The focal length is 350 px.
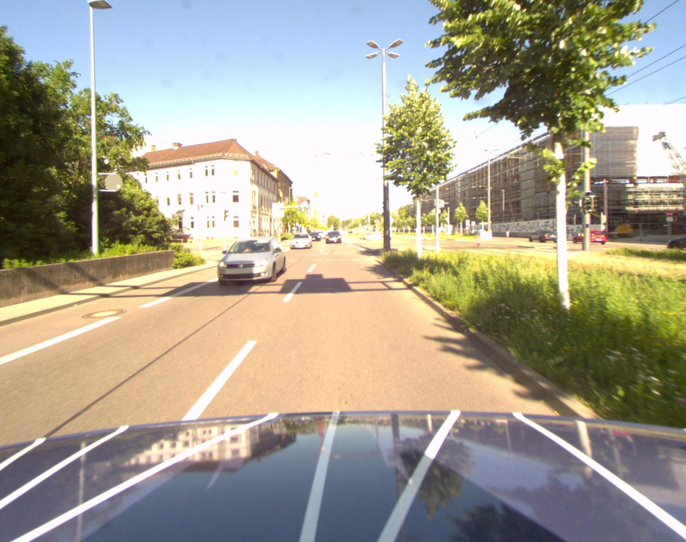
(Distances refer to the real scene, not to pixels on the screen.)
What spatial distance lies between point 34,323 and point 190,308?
297 centimetres

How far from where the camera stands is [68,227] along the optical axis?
10583 millimetres

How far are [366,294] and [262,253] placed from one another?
4.18m

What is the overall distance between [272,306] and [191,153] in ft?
178

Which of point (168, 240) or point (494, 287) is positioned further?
point (168, 240)

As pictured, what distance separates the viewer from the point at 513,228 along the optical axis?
70.5 metres

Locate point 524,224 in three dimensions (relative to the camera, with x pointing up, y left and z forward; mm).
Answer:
(8532, -32553, 63680)

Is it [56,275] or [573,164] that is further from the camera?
[573,164]

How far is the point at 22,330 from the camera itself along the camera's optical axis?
21.9 ft

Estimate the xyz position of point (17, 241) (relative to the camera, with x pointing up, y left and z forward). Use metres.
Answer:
(0.79, 8.67, 9.18)

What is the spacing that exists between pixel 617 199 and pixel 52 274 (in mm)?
73957

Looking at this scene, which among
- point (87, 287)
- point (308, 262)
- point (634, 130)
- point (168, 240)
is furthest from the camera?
point (634, 130)

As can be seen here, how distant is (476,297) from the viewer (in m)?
6.42

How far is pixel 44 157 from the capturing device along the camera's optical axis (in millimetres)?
9902

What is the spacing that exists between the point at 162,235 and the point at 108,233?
2.50 metres

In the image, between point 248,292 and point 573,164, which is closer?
point 248,292

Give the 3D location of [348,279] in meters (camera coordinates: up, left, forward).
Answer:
(-0.25, -0.15, 12.29)

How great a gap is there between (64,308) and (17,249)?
2610mm

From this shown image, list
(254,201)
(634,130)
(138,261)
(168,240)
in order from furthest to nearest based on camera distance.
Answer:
(634,130)
(254,201)
(168,240)
(138,261)

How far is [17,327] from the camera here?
6902mm

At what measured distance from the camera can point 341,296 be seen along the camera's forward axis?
9.17 metres

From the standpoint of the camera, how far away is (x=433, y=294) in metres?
8.18

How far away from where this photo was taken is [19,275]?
791 centimetres
